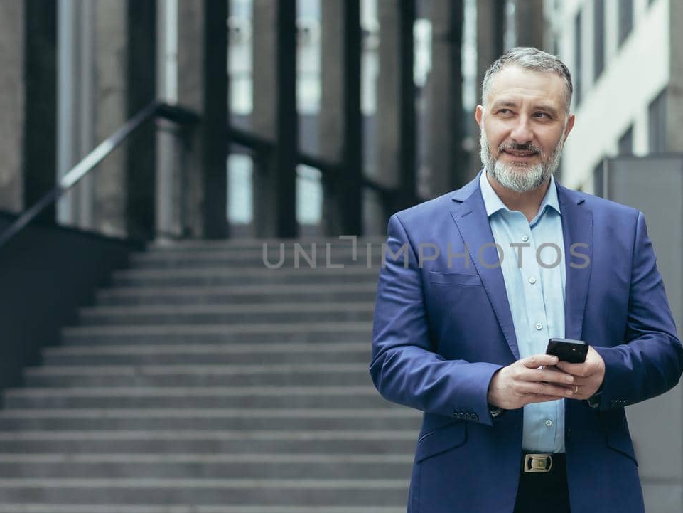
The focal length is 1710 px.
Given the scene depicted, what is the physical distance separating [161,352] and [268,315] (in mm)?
1063

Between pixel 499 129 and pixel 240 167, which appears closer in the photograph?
pixel 499 129

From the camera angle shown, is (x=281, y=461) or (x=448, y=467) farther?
(x=281, y=461)

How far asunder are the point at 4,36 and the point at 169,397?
4046 millimetres

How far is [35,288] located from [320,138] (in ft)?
37.6

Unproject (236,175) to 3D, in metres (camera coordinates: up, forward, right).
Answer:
(1.05, 22.31, -1.37)

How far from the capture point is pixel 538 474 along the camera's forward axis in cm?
360

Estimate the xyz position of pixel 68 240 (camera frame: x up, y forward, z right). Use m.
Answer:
(0.14, 15.31, -2.42)

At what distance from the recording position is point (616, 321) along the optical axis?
367 centimetres

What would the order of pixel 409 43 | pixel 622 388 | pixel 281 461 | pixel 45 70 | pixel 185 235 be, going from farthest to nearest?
pixel 409 43, pixel 185 235, pixel 45 70, pixel 281 461, pixel 622 388

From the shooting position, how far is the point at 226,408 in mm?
13201

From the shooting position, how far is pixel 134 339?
14595 millimetres

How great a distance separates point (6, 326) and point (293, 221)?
9.49 meters

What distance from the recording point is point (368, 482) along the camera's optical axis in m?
11.9

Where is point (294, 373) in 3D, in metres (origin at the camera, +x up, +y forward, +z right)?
(-0.92, 13.47, -0.37)

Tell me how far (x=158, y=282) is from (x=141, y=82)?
334 centimetres

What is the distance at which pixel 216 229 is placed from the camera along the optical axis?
67.7 ft

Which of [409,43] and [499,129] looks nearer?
[499,129]

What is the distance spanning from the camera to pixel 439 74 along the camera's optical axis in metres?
29.5

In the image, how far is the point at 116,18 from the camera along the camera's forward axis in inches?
711

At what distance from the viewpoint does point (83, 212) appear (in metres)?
20.2

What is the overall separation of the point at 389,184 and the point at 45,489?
15.2m

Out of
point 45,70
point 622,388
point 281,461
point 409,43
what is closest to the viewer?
point 622,388
